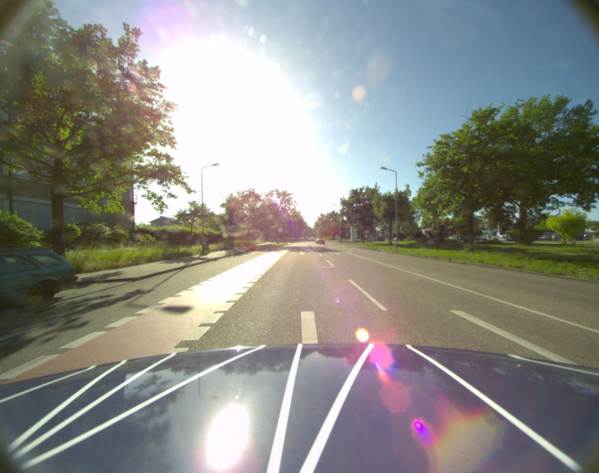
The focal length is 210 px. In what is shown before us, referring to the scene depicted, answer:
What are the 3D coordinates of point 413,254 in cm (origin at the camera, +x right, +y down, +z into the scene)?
(955, 133, 1787)

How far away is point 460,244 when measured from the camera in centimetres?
2614

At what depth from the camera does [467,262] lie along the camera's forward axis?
12484mm

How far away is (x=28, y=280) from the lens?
205 inches

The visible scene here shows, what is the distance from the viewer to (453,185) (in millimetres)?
13378

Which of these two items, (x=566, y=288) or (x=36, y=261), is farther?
(x=566, y=288)

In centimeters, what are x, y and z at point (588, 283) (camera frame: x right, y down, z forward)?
(1003, 154, 734)

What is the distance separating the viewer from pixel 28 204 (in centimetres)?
1562

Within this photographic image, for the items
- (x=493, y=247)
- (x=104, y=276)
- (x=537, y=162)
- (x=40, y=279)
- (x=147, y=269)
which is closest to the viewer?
(x=40, y=279)

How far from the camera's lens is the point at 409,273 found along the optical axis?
31.1 feet

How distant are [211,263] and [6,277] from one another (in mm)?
9219

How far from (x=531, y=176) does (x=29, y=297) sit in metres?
20.5

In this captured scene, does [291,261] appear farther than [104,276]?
Yes

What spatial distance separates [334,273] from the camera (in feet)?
30.0

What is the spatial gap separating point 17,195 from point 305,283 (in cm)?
2212

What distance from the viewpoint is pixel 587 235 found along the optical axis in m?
15.6

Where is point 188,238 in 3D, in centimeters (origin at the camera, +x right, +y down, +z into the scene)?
(-1380, -10, 2598)

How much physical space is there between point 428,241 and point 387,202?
39.3ft

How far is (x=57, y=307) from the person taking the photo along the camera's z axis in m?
5.68

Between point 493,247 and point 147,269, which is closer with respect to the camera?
point 147,269

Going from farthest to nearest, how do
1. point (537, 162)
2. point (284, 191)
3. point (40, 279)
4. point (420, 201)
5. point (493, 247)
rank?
point (284, 191) > point (493, 247) > point (420, 201) > point (537, 162) > point (40, 279)

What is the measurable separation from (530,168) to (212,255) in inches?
902

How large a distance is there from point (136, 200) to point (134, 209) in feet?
5.58
